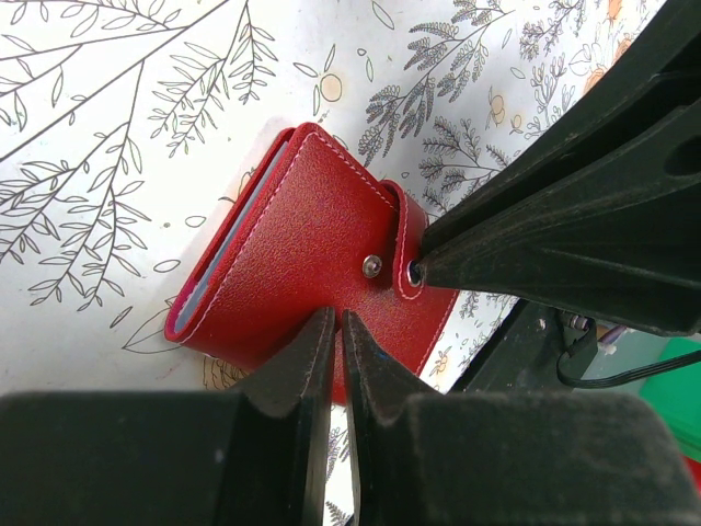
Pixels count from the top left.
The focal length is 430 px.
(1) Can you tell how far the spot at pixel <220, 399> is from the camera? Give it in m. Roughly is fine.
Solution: 0.04 metres
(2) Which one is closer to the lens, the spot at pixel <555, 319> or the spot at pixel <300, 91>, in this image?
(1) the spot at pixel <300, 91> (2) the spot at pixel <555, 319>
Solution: 1
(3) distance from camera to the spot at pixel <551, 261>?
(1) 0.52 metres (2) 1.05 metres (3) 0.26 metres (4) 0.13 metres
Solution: 4
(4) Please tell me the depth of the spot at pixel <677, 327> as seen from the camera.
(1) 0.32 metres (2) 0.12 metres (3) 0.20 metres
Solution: 2
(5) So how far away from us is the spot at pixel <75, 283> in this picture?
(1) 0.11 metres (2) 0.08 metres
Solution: 1
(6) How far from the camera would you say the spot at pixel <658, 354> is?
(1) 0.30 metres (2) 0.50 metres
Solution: 2
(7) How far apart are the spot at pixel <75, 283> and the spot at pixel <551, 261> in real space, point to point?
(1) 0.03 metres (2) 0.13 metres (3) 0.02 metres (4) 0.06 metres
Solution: 2
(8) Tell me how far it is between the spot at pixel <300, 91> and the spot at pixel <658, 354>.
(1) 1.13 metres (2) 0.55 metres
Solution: 2
